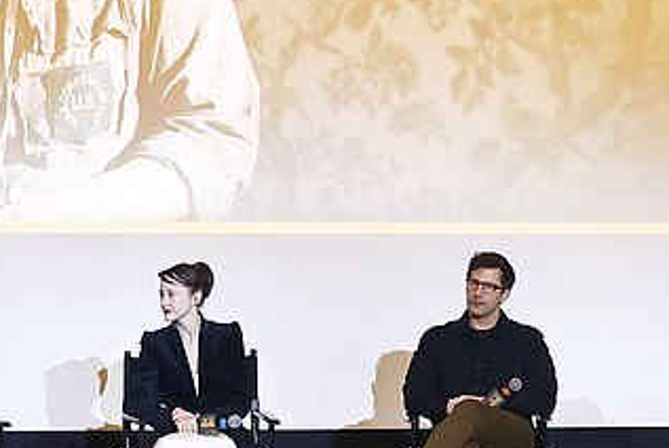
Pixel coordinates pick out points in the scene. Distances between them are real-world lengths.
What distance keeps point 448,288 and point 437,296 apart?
1.9 inches

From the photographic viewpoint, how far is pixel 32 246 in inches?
284

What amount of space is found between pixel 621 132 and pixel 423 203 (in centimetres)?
77

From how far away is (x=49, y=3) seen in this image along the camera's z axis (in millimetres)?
7209

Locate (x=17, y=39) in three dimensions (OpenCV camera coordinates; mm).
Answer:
(-1104, -644, 7189)

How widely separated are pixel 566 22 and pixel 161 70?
1466 mm

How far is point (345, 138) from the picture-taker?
738cm

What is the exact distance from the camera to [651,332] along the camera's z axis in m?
7.56

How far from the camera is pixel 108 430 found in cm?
727

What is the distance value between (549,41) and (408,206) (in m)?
0.78

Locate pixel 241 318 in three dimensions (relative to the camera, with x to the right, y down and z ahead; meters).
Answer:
(-0.33, 0.33, 7.32)

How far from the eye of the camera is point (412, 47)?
741cm

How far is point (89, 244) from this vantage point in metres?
7.25

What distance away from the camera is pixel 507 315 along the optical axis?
23.2ft

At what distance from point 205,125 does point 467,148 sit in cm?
94

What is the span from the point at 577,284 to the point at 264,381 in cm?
118

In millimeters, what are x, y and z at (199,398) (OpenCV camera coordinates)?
(-418, 539, 6445)

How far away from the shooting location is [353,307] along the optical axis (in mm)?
7383
